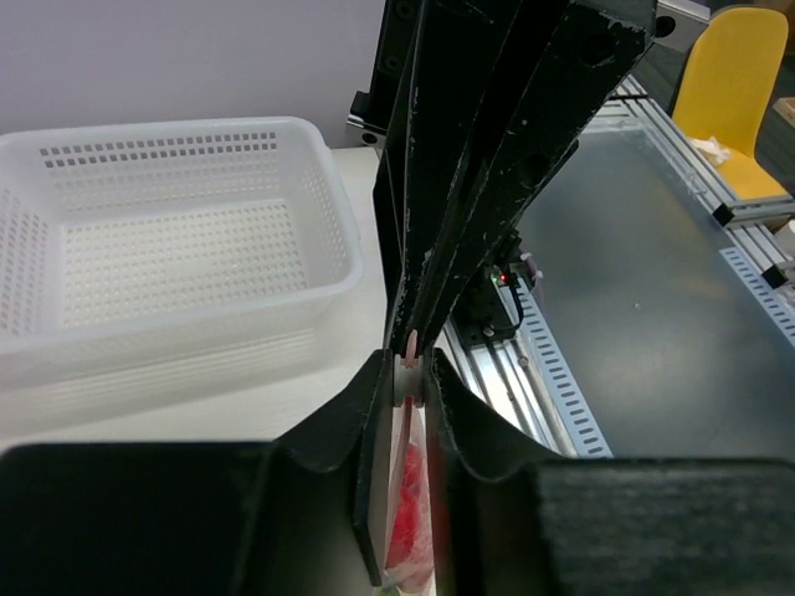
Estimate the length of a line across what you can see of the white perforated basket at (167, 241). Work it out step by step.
Real span ≈ 26.0 cm
Edges: (166, 123), (183, 355)
Apparent span = √((183 − 166)² + (355 − 123)²) = 233 px
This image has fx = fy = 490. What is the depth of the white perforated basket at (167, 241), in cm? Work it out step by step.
Distance from the camera = focal length × real span ÷ apparent span = 490 × 26.0 ÷ 233 = 54.7 cm
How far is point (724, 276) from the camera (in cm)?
70.9
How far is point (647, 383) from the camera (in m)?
0.58
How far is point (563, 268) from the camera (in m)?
0.66
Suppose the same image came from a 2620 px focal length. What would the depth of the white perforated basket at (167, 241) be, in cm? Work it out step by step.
Distance from the camera = focal length × real span ÷ apparent span = 2620 × 26.0 ÷ 233 = 292.4 cm
